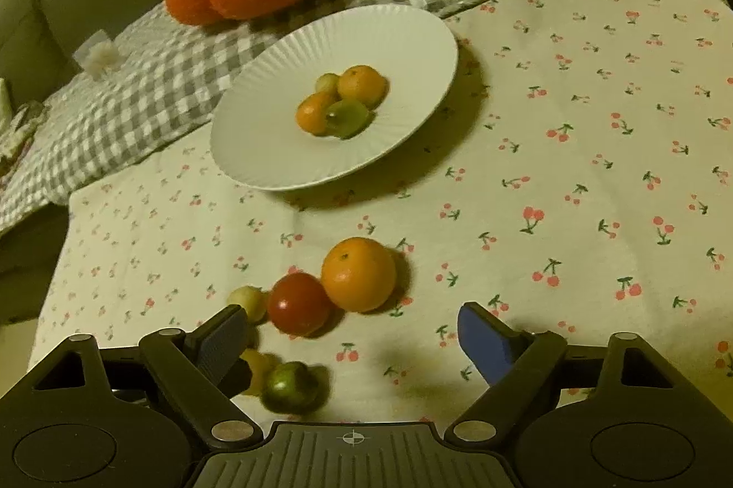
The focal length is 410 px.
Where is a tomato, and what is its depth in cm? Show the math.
Location: (298, 304)
Edges: (279, 280), (316, 331)
Apparent size = √((316 − 279)² + (331 − 280)²) = 63 px
Physical size ≈ 3.5 cm
Depth = focal length × physical size / apparent size = 410 × 3.5 / 63 = 22.8 cm
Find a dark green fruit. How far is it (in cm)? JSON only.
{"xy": [294, 388], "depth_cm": 19.4}
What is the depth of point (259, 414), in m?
0.211
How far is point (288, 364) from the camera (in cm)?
20.3
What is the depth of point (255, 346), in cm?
24.2
